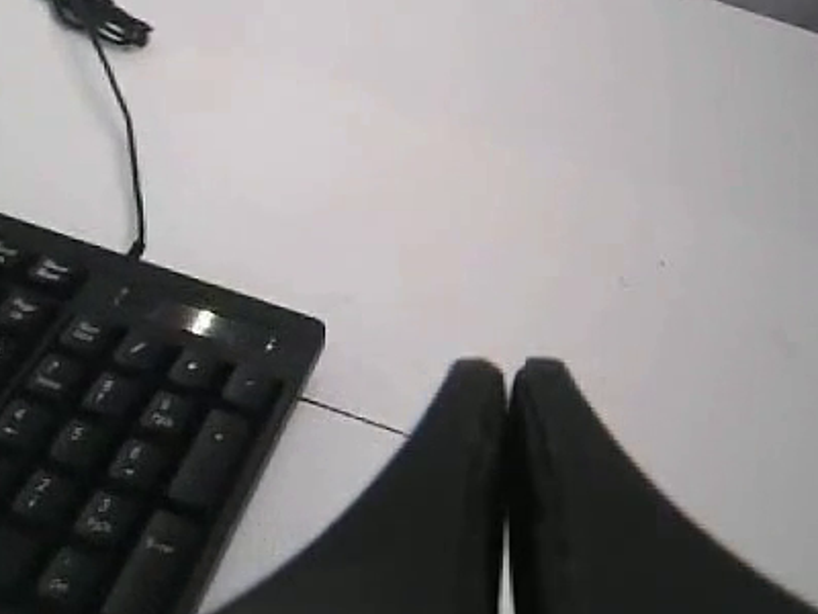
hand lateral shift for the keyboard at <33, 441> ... 139 millimeters left.
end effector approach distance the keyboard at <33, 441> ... 166 millimeters.
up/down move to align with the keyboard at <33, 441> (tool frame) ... 103 millimeters down.
